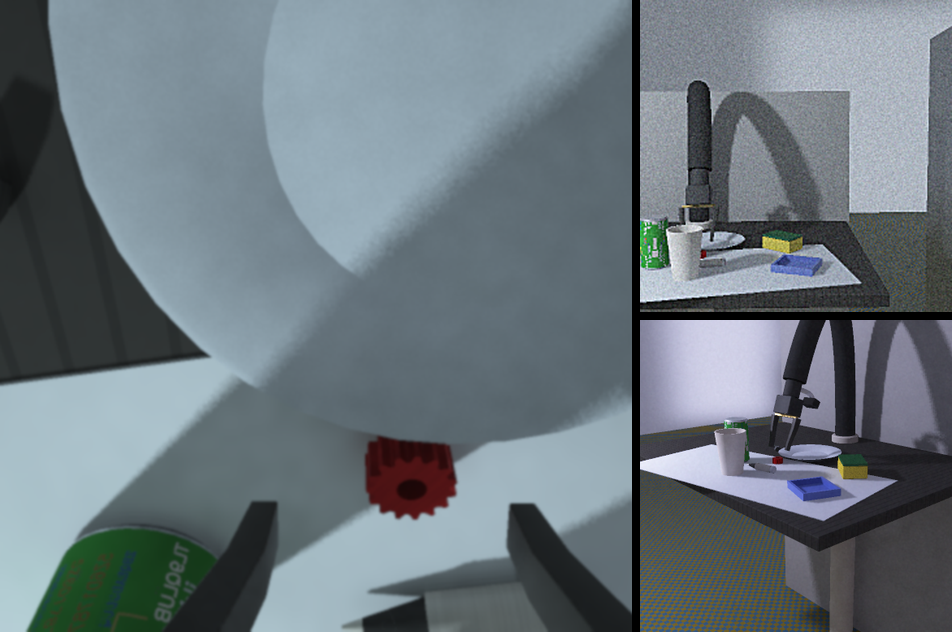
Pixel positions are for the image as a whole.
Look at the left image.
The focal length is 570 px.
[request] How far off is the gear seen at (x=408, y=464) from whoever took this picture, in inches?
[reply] Roughly 7 inches
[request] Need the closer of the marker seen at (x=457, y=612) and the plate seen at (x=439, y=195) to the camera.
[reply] The plate
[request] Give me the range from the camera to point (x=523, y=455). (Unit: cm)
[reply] Roughly 19 centimetres
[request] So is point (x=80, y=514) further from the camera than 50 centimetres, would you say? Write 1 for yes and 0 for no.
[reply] 0
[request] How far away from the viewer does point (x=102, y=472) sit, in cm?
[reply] Roughly 20 centimetres
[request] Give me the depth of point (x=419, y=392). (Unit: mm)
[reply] Roughly 161 millimetres
